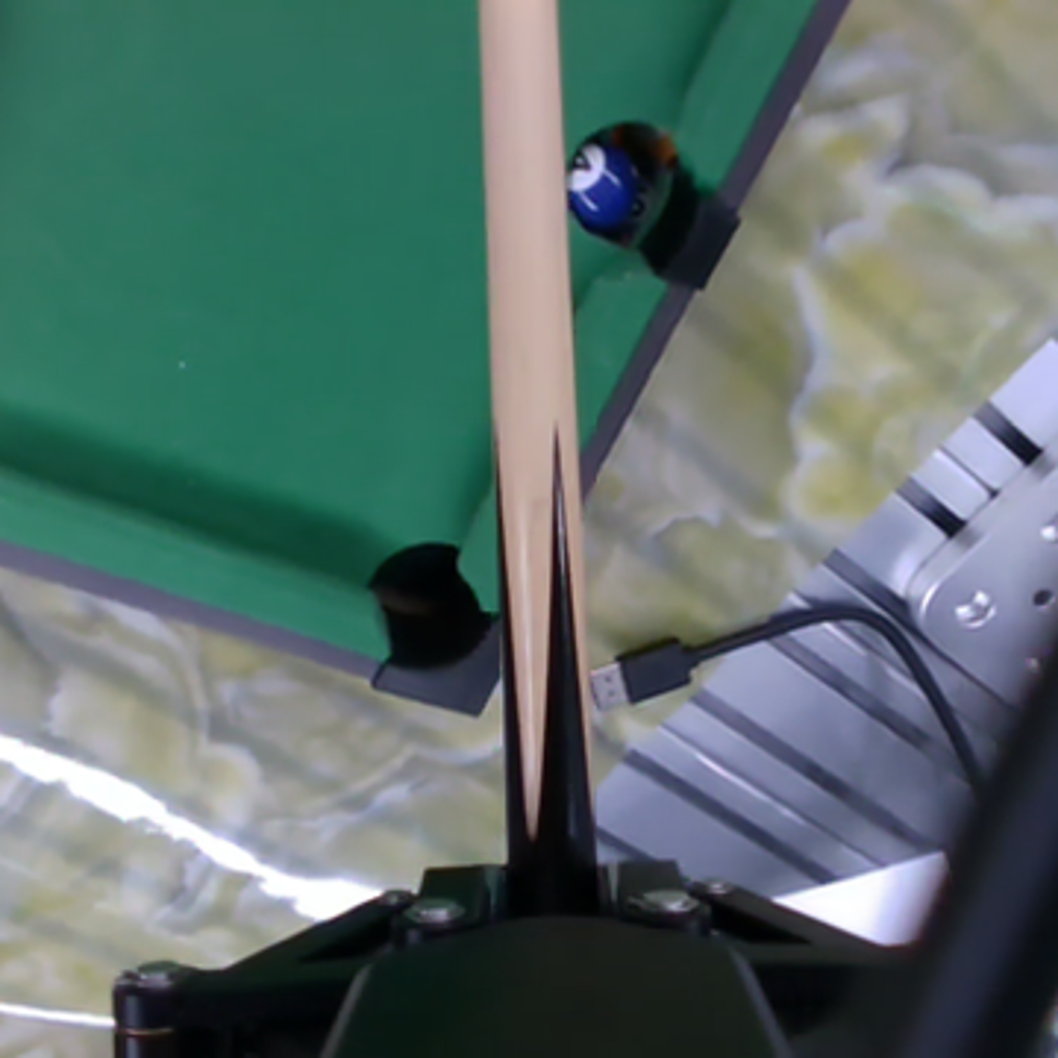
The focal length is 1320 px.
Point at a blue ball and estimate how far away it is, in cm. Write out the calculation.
Pixel: (603, 180)
Edges: (605, 145), (605, 233)
Apparent size = 233 - 145 = 88 px
Actual size ~ 2.5 cm
Depth = focal length * actual size / apparent size = 1320 * 2.5 / 88 = 37.5 cm
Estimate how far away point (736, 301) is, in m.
0.47
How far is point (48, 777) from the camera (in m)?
0.52
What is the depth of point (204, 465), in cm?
40.4
